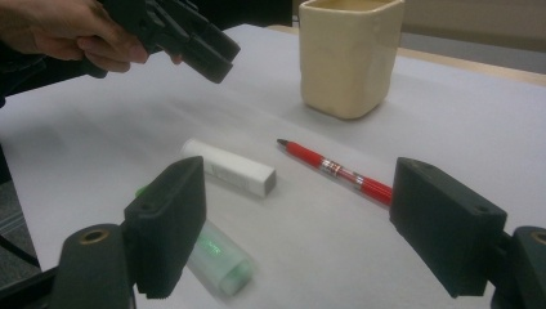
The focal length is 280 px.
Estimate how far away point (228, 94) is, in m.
0.381
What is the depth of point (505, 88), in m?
0.343
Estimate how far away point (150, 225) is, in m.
0.064
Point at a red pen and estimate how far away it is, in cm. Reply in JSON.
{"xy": [370, 187], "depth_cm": 21.9}
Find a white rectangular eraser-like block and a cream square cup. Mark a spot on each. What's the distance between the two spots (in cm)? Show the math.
White rectangular eraser-like block: pixel (240, 170), depth ≈ 23.1 cm
Cream square cup: pixel (349, 28), depth ≈ 24.4 cm
Gap across the image ≈ 15.5 cm
Depth gap = 24.4 - 23.1 = 1.3 cm
Distance = √(gap across the image² + depth gap²) = √(15.5² + 1.3²) = 15.6 cm
